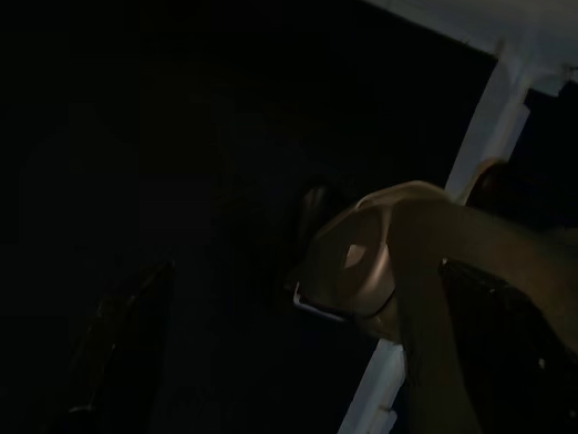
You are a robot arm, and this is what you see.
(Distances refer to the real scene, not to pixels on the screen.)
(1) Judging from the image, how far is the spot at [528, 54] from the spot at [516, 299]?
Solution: roughly 632 millimetres
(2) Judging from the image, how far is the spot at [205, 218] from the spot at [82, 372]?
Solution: roughly 523 millimetres
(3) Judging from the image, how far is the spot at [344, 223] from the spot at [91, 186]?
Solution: roughly 380 millimetres
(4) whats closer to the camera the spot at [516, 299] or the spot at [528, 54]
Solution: the spot at [516, 299]
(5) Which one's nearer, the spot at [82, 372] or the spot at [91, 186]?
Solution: the spot at [82, 372]
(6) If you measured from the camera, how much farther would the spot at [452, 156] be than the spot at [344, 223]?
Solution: roughly 305 millimetres
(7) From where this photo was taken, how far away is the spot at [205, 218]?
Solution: roughly 585 millimetres
